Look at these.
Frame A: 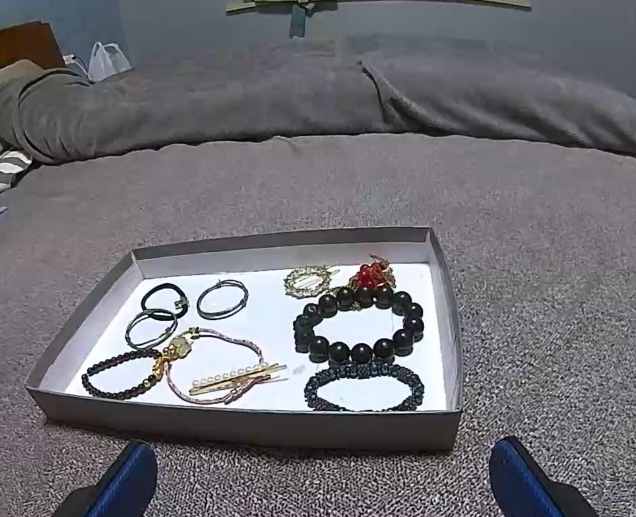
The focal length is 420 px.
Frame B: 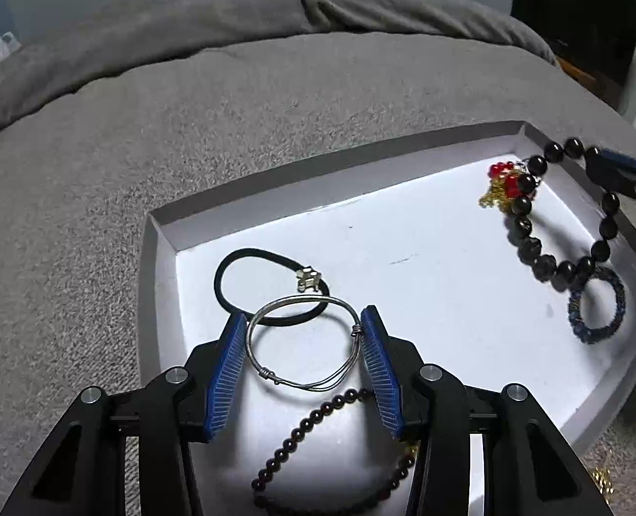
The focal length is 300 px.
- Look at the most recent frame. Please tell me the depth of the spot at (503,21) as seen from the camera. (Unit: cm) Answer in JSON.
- {"value_cm": 48.1}
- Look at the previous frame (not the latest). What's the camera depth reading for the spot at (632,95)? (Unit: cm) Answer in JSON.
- {"value_cm": 180.8}
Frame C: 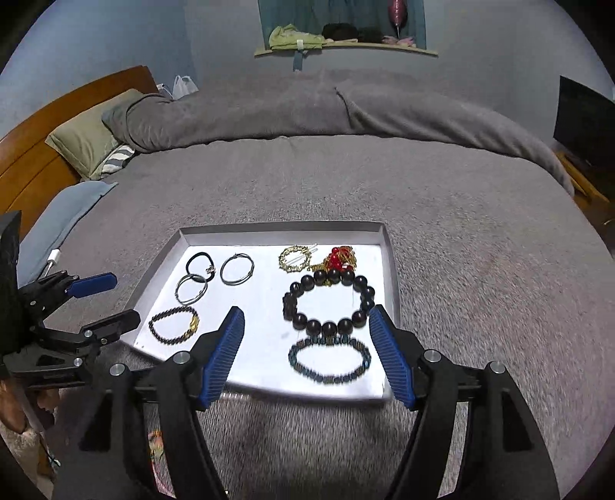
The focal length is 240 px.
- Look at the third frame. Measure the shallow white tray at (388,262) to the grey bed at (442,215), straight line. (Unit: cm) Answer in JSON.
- {"value_cm": 15.8}
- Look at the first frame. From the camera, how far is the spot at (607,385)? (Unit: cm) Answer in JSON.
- {"value_cm": 21.6}
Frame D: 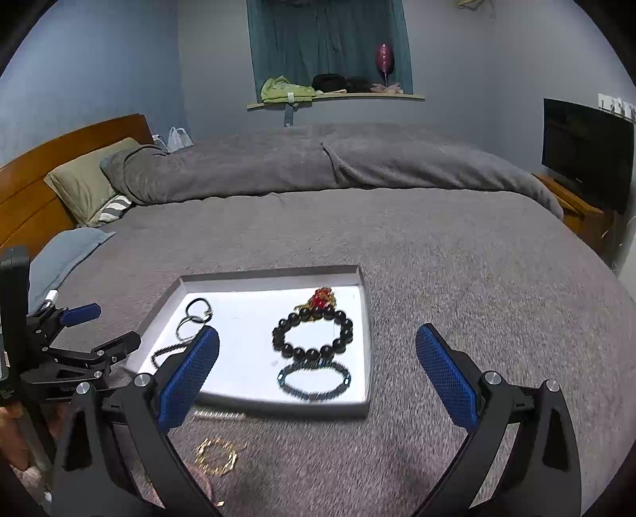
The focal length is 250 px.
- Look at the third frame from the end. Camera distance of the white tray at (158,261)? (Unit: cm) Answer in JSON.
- {"value_cm": 14.0}
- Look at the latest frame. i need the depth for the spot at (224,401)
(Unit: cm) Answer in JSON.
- {"value_cm": 18.8}
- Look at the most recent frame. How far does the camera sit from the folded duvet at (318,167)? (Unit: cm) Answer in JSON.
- {"value_cm": 69.4}
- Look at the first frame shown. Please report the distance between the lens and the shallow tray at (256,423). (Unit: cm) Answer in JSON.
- {"value_cm": 20.5}
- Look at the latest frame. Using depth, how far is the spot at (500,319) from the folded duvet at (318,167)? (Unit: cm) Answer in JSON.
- {"value_cm": 61.8}
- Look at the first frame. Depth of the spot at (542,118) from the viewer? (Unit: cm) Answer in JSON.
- {"value_cm": 63.9}
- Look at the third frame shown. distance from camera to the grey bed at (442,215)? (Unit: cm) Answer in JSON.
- {"value_cm": 31.3}
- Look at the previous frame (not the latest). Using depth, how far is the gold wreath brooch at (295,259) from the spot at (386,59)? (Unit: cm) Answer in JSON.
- {"value_cm": 215.2}
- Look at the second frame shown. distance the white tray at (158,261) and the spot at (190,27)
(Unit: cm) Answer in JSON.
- {"value_cm": 50.0}
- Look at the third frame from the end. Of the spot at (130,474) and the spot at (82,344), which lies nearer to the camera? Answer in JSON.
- {"value": "spot at (130,474)"}
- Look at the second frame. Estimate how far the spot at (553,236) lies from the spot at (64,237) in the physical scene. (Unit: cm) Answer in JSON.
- {"value_cm": 36.3}
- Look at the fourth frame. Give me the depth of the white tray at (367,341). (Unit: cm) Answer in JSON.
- {"value_cm": 23.8}
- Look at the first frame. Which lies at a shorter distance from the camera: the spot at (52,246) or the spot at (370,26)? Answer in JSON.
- {"value": "spot at (52,246)"}
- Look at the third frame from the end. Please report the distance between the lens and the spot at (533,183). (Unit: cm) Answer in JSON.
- {"value_cm": 16.9}
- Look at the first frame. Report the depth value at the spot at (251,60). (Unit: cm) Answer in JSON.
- {"value_cm": 113.6}
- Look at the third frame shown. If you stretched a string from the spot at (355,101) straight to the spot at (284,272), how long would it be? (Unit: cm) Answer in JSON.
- {"value_cm": 54.0}
